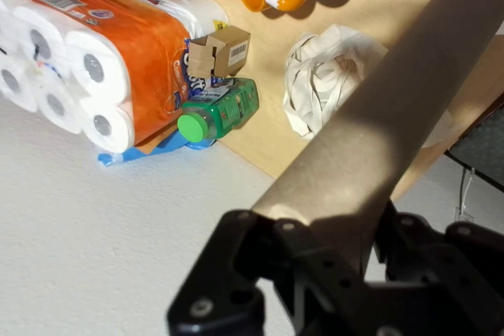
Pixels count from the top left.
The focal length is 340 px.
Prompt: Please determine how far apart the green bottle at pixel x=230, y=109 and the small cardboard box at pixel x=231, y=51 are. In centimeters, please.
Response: 11.4 cm

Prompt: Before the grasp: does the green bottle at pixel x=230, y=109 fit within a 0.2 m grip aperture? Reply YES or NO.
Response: YES

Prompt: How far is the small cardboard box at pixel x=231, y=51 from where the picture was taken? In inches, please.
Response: 27.0 in

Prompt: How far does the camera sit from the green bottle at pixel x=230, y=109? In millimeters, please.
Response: 699 mm

